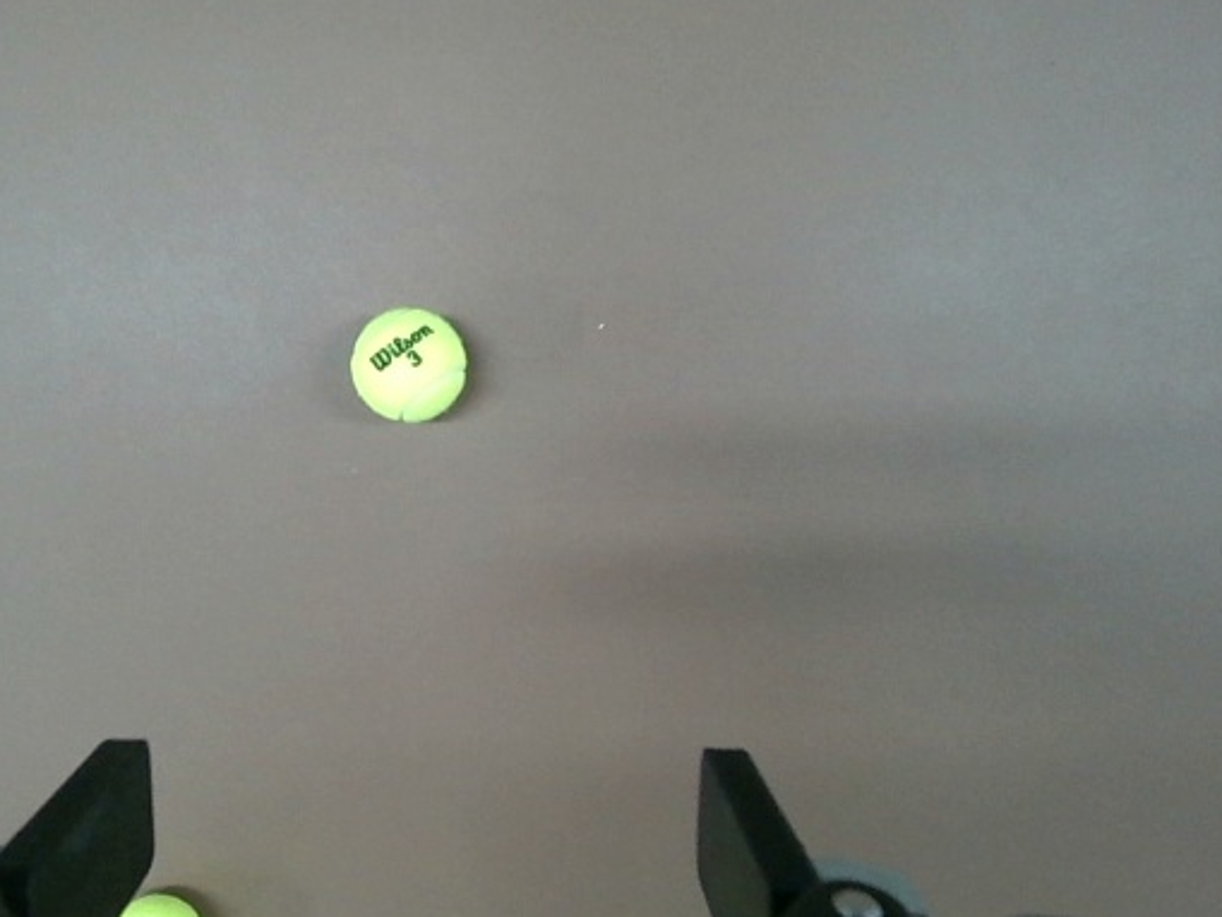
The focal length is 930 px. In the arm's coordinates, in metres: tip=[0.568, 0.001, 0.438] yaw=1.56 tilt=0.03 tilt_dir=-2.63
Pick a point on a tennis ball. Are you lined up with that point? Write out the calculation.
Tennis ball: at (411, 356)
Going straight down, the gripper lands at: (481, 504)
Offset right in the picture ≈ -0.036 m
Offset up in the picture ≈ 0.094 m
Picture right, in the arm's axes = (cos(yaw), sin(yaw)) = (cos(1.56), sin(1.56)) = (0.011, 1.000)
Picture up, in the arm's axes = (-sin(yaw), cos(yaw)) = (-1.000, 0.011)
Move = offset right × picture right + offset up × picture up = -0.036 × (0.011, 1.000) + 0.094 × (-1.000, 0.011) = (-0.094, -0.035) m
Goal = tip + move = (0.568, 0.001) + (-0.094, -0.035) = (0.474, -0.034) m
Distance to move = √((-0.094)² + (-0.035)²) = 0.100 m
Lined up (within 0.02 m)? 0.100 ≥ 0.02, so no
